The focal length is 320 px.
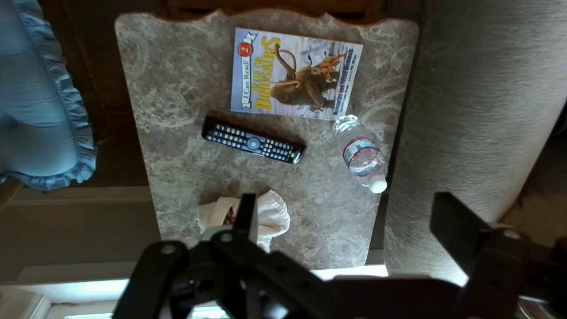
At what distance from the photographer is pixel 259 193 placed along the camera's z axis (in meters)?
0.748

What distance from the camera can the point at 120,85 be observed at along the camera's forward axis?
1107 mm

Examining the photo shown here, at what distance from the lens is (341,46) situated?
1.909 feet

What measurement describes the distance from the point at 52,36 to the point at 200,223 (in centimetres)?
53.1

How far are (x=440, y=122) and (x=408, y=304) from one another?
1.756ft

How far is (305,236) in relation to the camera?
832 millimetres

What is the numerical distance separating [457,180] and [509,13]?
26.6 cm

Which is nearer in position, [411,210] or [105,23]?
[411,210]

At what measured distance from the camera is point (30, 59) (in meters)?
0.700

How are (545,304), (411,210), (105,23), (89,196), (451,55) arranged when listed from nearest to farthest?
(545,304)
(451,55)
(411,210)
(105,23)
(89,196)

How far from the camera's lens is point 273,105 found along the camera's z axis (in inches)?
24.94

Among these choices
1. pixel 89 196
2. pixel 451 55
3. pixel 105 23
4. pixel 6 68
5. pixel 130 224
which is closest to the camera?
pixel 451 55

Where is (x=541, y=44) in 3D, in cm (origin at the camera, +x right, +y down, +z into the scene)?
(36.3, -16.8, 46.2)

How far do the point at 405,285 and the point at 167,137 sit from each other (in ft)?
2.065

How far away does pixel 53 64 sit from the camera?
0.724m

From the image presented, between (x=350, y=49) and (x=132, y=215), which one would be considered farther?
(x=132, y=215)

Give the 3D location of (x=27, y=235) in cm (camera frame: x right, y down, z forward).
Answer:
(-92.9, 26.2, 117.2)

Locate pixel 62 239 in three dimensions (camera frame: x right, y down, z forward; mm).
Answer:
(-792, 276, 1155)

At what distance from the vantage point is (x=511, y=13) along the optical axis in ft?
1.503

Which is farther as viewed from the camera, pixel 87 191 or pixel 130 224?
pixel 87 191

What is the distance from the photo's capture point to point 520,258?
0.097m

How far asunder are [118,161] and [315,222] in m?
0.902

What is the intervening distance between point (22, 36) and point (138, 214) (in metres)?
0.727
